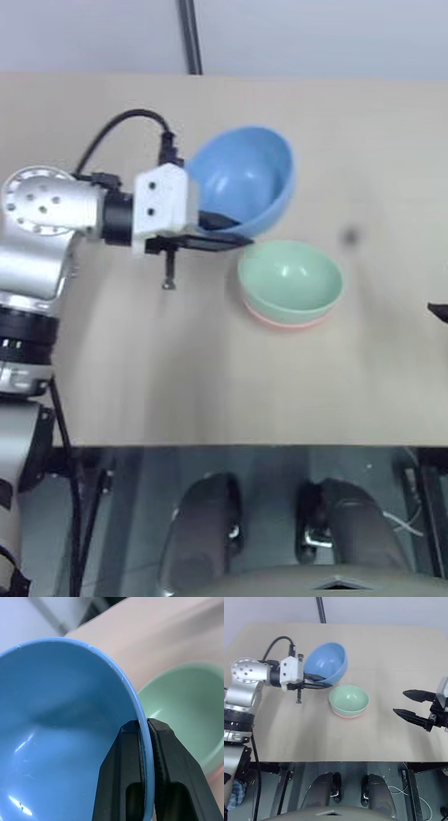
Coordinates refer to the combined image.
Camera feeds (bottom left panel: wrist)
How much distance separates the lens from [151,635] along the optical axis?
1.433 ft

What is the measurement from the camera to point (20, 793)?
0.460 ft

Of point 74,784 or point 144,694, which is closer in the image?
point 74,784

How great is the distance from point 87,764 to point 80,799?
0.077ft

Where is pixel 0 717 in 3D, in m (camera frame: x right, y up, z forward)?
(-0.084, -0.007, 0.144)

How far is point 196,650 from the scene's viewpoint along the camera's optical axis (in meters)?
0.33

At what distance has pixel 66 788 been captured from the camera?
0.13m

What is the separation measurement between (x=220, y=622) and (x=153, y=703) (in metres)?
0.23

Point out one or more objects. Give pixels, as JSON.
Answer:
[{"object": "green bowl", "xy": [190, 709]}]

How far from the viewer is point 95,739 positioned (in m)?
0.13

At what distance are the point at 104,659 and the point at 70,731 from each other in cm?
7.2

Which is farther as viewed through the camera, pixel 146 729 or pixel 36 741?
pixel 36 741

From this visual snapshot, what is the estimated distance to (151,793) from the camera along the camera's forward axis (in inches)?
2.52

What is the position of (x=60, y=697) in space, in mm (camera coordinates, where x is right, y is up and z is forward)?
(-37, 8, 135)

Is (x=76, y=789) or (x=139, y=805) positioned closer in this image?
(x=139, y=805)

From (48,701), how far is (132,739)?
0.09 meters

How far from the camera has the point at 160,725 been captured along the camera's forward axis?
3.05 inches

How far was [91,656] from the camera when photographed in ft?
0.30
